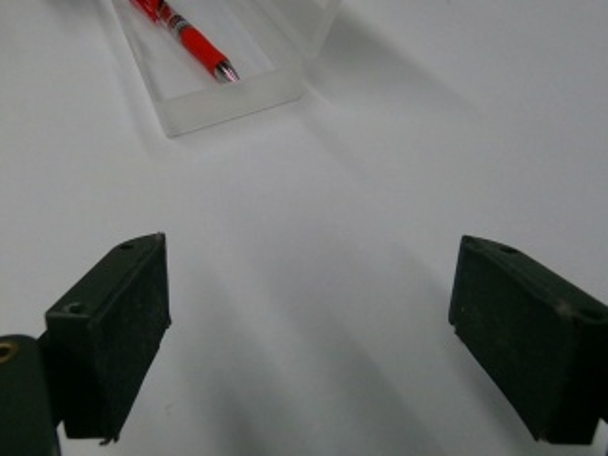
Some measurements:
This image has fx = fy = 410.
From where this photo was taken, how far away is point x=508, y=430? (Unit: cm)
~11.7 cm.

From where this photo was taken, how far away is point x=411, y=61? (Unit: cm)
~22.1 cm.

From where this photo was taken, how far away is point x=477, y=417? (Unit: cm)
~11.8 cm.

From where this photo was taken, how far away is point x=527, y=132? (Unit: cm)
~19.0 cm.

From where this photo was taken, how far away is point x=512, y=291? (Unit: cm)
~8.1 cm.

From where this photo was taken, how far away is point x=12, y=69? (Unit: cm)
~21.7 cm.

